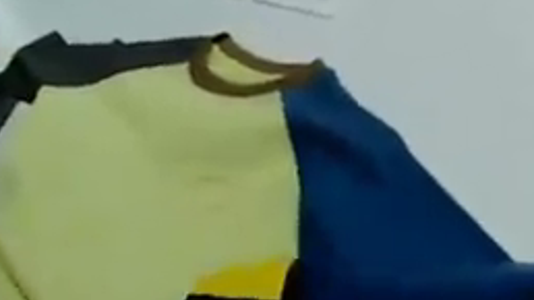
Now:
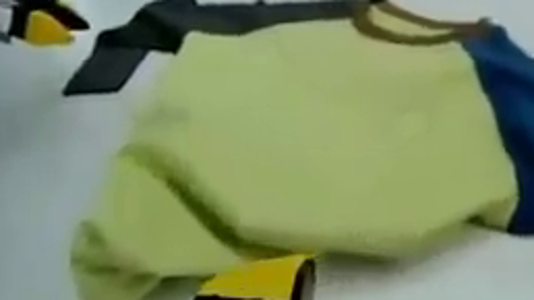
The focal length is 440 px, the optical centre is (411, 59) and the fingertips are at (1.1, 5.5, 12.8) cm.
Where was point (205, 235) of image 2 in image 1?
out of view
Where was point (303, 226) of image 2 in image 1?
out of view
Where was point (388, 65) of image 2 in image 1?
[210, 121]
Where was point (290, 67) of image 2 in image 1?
[122, 125]
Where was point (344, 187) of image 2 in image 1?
[136, 275]
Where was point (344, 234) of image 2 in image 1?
out of view
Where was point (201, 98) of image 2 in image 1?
[37, 166]
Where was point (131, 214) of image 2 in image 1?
out of view
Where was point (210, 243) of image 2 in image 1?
out of view
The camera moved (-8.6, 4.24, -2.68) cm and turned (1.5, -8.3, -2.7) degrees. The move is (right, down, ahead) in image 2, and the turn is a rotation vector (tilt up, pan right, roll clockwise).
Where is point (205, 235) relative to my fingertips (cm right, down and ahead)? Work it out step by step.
In image 1: out of view, so can't triangulate
Depth by eye ~ 18.8 cm
Right of the camera ~ -10.2 cm
Down from the camera ~ 8.7 cm
From the fingertips = (right, down, depth) - fingertips = (-10.2, 8.7, 18.8) - (1.1, 5.5, 12.8) = (-11.3, 3.2, 6.0) cm
Between the fingers? no
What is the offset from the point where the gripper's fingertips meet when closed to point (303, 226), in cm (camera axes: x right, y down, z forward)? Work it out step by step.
In image 1: out of view, so can't triangulate
Depth by eye ~ 19.6 cm
Right of the camera ~ -5.2 cm
Down from the camera ~ 8.0 cm
From the fingertips = (right, down, depth) - fingertips = (-5.2, 8.0, 19.6) - (1.1, 5.5, 12.8) = (-6.3, 2.5, 6.8) cm
Between the fingers? no
